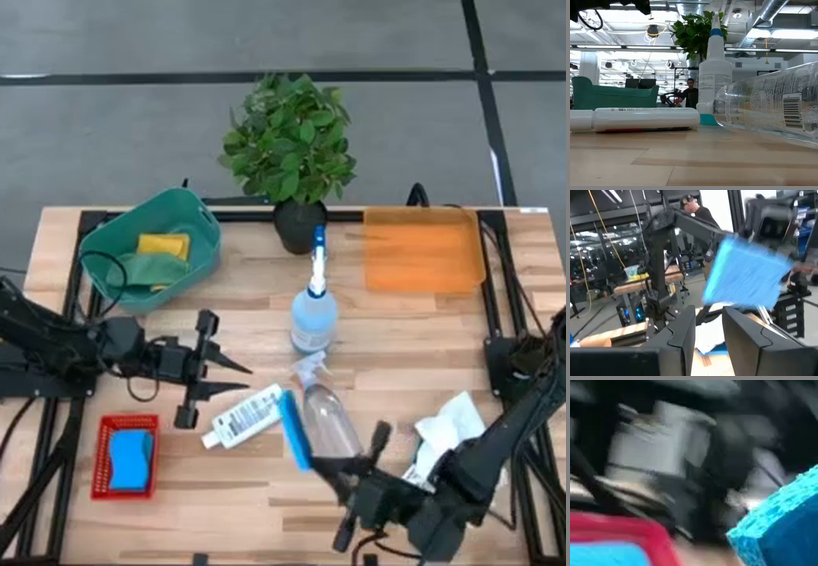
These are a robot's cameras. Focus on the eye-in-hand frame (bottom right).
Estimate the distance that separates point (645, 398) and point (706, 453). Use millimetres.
Around 447 mm
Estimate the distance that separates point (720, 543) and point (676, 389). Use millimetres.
Around 485 mm
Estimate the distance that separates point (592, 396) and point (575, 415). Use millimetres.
Around 58 mm
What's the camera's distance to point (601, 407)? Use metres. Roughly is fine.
Around 1.02 m
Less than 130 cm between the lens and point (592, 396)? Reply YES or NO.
YES
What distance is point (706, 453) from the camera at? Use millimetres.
Around 622 mm
